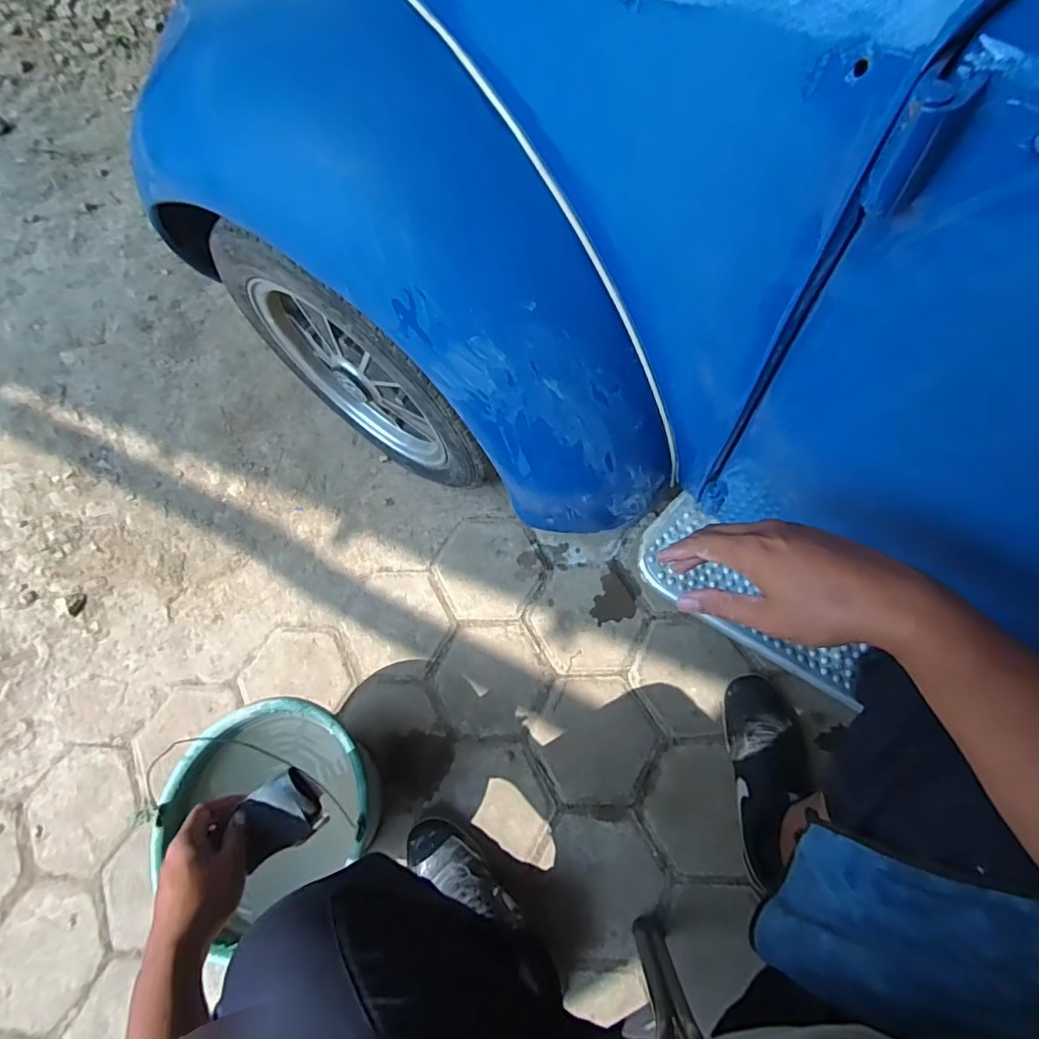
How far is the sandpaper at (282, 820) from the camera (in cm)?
61.3
